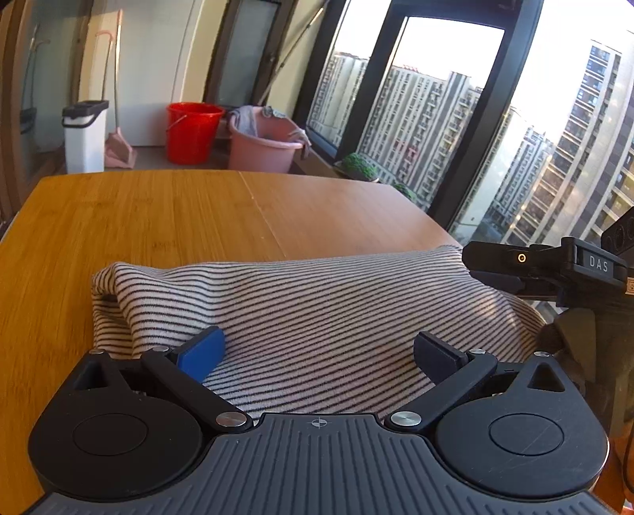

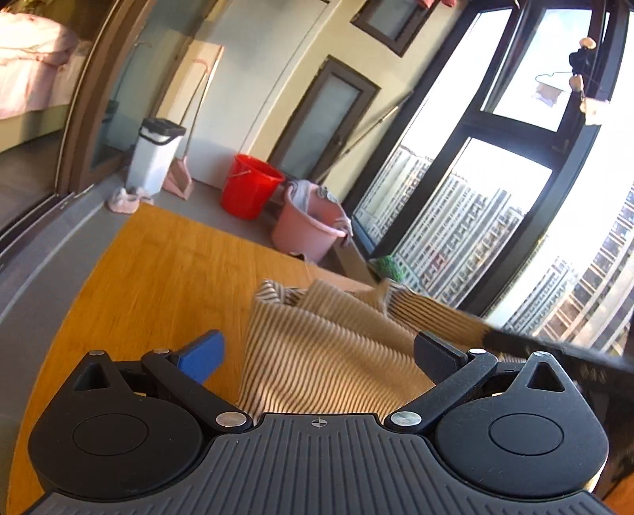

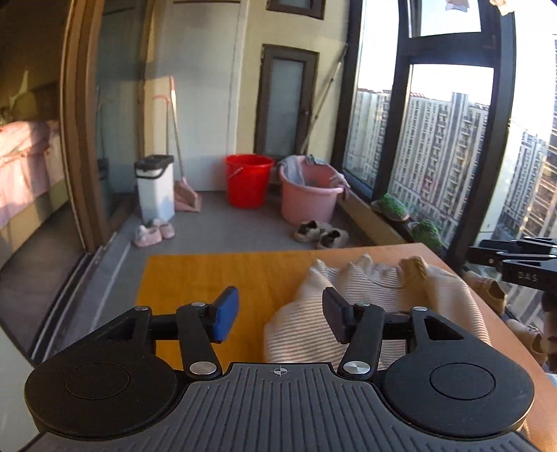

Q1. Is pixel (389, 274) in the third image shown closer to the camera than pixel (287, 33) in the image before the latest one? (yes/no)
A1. Yes

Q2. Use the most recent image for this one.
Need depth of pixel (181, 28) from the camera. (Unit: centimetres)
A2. Roughly 128.9 centimetres

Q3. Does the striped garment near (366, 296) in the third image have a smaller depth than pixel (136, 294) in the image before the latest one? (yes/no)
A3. No

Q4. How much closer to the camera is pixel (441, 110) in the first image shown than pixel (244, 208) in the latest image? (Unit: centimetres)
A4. 81.0 centimetres

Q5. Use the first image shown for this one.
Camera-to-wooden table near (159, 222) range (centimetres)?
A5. Roughly 22.5 centimetres

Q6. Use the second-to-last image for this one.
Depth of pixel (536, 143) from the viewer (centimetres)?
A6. Roughly 82.9 centimetres

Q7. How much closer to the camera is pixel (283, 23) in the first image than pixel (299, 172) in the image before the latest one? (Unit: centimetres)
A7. 60.2 centimetres

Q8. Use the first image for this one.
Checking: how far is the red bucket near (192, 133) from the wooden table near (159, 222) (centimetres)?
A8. Roughly 136.6 centimetres

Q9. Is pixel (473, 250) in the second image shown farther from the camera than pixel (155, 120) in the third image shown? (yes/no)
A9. No

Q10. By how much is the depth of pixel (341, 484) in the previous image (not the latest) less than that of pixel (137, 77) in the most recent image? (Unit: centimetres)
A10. 130.6 centimetres

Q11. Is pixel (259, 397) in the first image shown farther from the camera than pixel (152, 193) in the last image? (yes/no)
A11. No

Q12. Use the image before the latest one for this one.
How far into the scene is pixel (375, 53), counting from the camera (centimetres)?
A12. Roughly 157.2 centimetres

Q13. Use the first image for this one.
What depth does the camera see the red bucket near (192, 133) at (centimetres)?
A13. Roughly 132.8 centimetres

